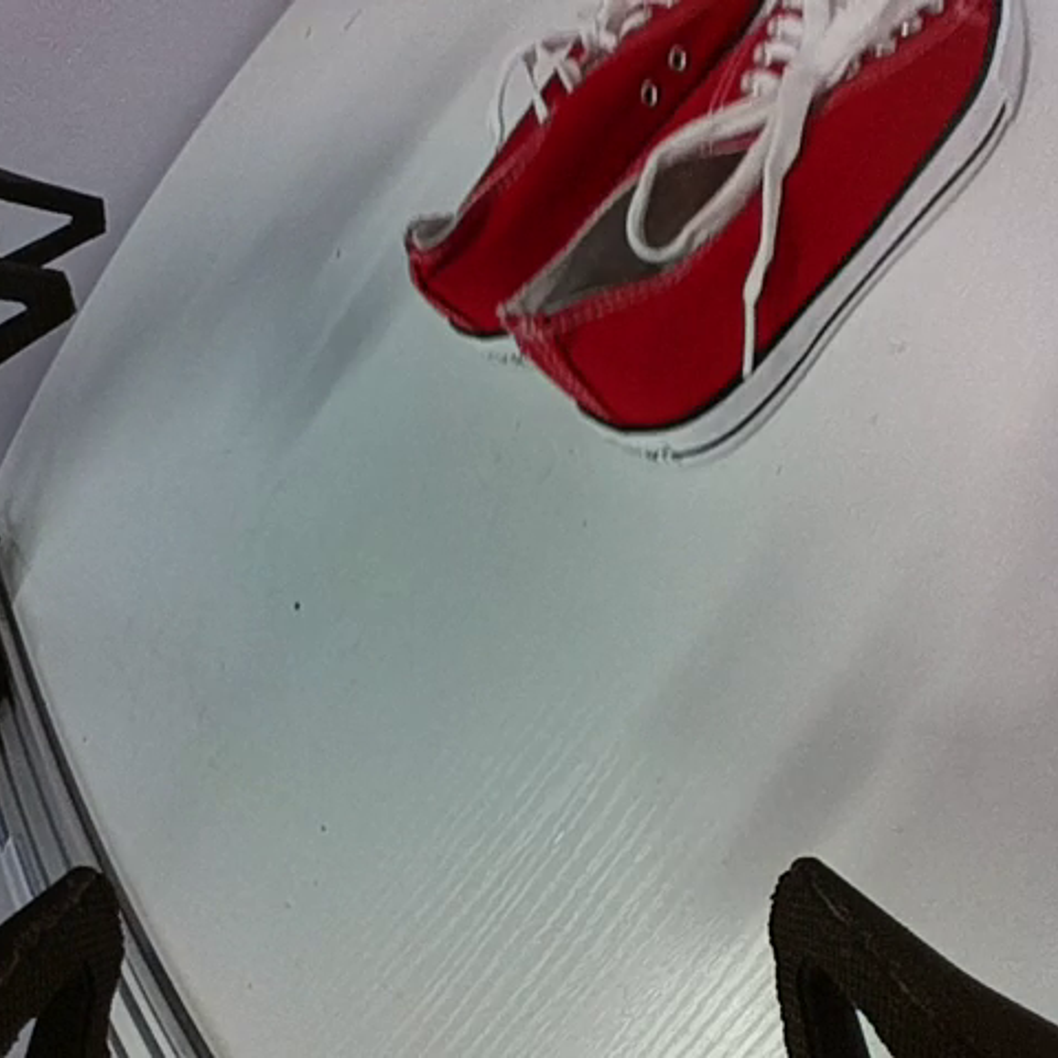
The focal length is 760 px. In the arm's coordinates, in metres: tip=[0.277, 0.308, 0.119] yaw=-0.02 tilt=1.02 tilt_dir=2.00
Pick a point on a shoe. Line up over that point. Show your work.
Shoe: pixel (679, 318)
Where the gripper would land: (714, 862)
Error right in the image ≈ 0.023 m, ignoring height (the point only appears left of the landing spot because of the viewpoint)
Error up in the image ≈ 0.133 m
Image right, in the arm's axes = (cos(yaw), sin(yaw)) = (cos(-0.02), sin(-0.02)) = (1.000, -0.020)
Image up, in the arm's axes = (-sin(yaw), cos(yaw)) = (0.020, 1.000)
Move = error right × image right + error up × image up = 0.023 × (1.000, -0.020) + 0.133 × (0.020, 1.000) = (0.026, 0.133) m
New position = tip + move = (0.277, 0.308) + (0.026, 0.133) = (0.303, 0.441) m
Length of the move = √(0.026² + 0.133²) = 0.136 m
Lined up already (within 0.02 m)? 0.136 ≥ 0.02, so no
